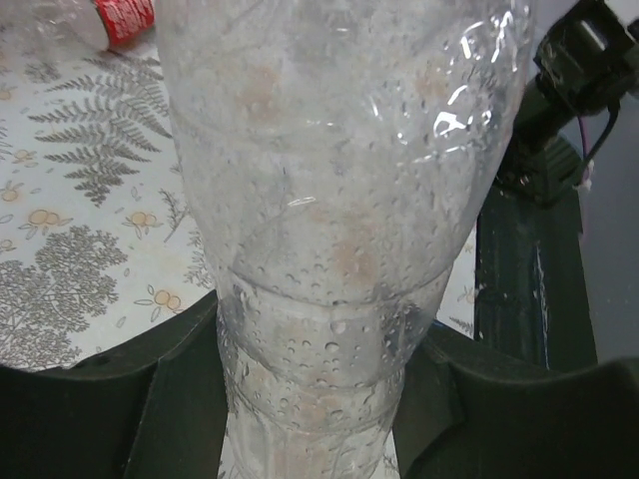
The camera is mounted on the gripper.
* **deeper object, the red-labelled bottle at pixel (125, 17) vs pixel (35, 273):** The red-labelled bottle at pixel (125, 17)
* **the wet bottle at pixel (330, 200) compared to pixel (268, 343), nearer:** The wet bottle at pixel (330, 200)
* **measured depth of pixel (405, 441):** 9.9 centimetres
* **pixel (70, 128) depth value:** 28.8 centimetres
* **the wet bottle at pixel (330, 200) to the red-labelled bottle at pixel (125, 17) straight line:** 34.6 centimetres
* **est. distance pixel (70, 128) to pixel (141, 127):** 4.9 centimetres
